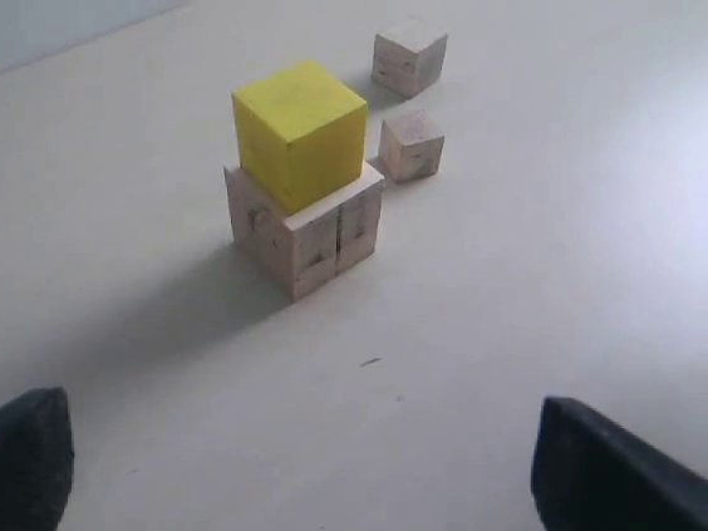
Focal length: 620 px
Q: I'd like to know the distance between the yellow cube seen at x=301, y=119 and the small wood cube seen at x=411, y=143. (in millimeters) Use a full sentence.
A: The direct distance between the yellow cube seen at x=301, y=119 and the small wood cube seen at x=411, y=143 works out to 163mm.
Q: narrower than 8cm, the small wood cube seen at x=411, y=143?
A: Yes
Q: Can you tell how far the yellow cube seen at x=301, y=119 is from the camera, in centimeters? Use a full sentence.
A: The estimated depth of the yellow cube seen at x=301, y=119 from the camera is 36.0cm.
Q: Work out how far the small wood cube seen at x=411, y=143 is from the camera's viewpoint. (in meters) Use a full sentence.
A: The small wood cube seen at x=411, y=143 sits 0.497m from the camera.
